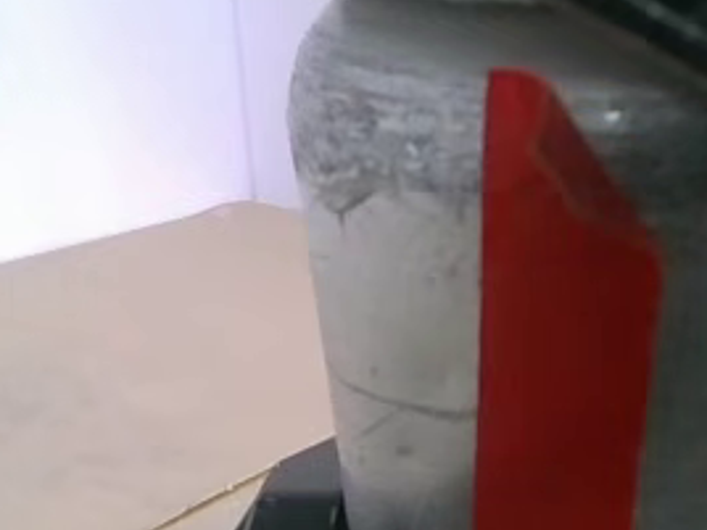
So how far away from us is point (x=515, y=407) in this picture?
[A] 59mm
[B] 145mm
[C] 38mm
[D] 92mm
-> [A] 59mm
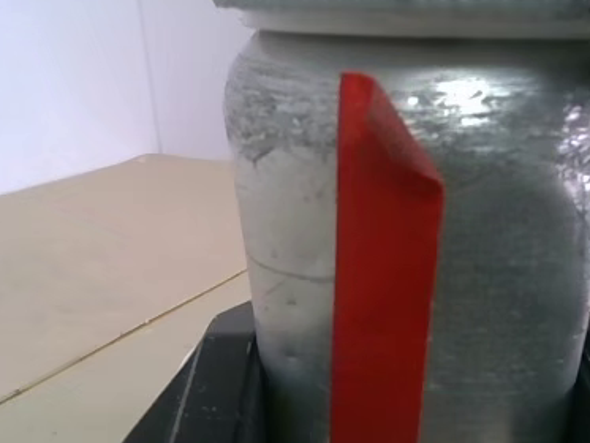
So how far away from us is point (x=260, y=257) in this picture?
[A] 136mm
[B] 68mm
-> [B] 68mm
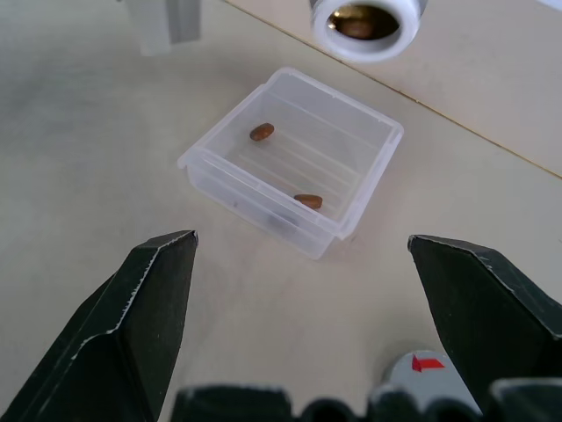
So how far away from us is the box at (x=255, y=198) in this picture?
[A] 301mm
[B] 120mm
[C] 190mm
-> [C] 190mm
